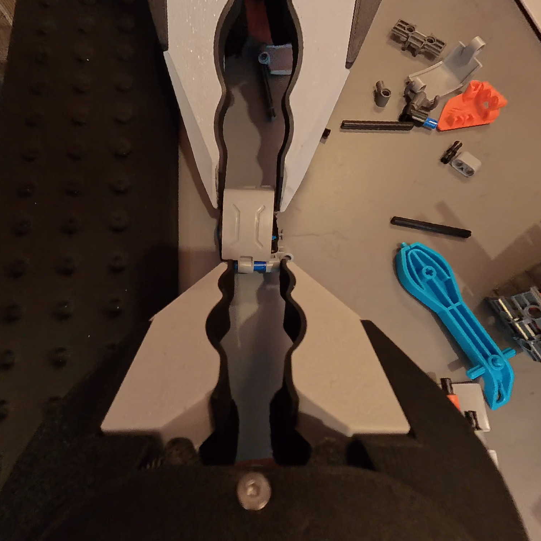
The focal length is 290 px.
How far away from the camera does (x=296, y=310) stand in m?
0.100

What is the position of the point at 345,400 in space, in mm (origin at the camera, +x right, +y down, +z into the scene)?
(18, 31, 68)

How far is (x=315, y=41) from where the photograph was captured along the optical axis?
4.75 inches

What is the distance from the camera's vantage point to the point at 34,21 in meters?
0.181

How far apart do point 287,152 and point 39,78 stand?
155mm

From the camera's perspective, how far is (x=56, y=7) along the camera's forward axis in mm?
185

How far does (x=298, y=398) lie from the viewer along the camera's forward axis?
0.224 ft

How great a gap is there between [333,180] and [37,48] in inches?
7.59

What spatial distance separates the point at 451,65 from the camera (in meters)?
0.218

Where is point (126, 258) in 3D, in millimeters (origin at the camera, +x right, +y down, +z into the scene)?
(-72, -6, 142)

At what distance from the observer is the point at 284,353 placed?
0.509ft

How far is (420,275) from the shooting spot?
0.167 meters

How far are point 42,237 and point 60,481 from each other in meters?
0.132

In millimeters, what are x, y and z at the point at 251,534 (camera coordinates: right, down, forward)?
(-3, 41, 42)

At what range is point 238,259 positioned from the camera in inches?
5.67

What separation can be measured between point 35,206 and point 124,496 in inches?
6.18

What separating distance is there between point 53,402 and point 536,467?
0.238m

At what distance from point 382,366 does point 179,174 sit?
0.160 metres
